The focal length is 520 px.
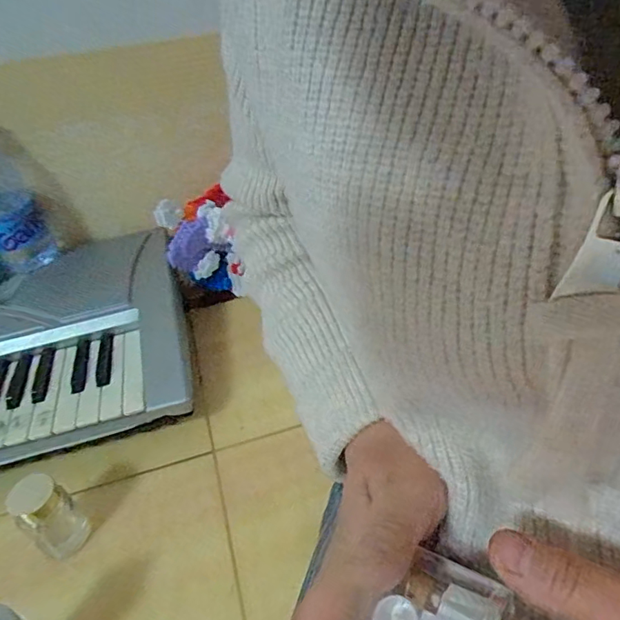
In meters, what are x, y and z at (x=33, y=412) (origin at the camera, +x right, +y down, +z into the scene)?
(-0.283, 0.104, 0.517)

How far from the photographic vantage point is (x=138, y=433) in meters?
0.554

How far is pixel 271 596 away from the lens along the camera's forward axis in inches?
16.83

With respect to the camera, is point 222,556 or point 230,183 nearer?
point 230,183

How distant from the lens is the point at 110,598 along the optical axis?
0.428 metres

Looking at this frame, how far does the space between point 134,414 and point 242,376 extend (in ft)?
0.456

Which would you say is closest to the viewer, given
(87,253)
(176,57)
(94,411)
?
(94,411)

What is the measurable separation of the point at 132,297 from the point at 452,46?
0.553 m

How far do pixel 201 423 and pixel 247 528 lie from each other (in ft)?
0.446

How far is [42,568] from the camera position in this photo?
1.473 ft

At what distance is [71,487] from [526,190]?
0.528m

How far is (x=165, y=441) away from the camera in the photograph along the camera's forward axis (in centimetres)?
55.1

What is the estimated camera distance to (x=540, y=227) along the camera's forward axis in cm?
11.6

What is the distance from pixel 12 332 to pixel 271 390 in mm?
313

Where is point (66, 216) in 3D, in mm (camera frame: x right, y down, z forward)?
(-338, -129, 704)

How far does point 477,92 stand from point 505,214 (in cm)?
3.3

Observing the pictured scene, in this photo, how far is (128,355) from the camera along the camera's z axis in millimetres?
565

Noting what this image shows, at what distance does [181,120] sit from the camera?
0.673 m

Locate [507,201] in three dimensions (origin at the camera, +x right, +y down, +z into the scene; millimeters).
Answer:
(46, -25, 123)

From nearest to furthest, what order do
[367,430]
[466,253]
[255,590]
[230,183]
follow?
[466,253], [367,430], [230,183], [255,590]

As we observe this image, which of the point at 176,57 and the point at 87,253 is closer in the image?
the point at 176,57

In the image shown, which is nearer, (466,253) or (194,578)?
(466,253)

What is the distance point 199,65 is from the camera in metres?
0.633
